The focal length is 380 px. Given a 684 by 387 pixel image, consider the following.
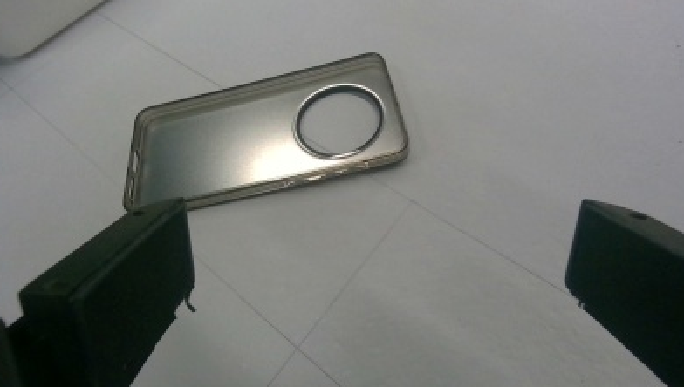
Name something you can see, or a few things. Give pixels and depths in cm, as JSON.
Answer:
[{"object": "phone case", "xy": [264, 129], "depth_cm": 23.9}]

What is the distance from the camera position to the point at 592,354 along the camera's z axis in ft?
0.517

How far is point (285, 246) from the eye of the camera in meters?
0.200

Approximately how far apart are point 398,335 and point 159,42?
0.276 m

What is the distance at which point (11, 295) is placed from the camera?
20.9 centimetres

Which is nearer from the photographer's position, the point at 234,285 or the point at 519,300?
the point at 519,300

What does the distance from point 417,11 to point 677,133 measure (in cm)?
17.4

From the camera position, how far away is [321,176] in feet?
0.709

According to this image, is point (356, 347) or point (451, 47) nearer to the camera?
point (356, 347)

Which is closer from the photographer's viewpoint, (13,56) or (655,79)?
(655,79)

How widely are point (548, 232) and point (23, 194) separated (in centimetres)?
31.0

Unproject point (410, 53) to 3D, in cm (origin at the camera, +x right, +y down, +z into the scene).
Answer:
(4.6, -9.4, 25.2)

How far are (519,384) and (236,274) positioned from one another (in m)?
0.139

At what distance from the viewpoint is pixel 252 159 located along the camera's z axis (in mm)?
229

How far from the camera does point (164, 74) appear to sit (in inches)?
10.86

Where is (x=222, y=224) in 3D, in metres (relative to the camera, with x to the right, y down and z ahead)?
(-0.067, 0.017, 0.212)

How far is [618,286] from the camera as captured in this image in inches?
3.06

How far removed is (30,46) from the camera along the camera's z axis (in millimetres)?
302
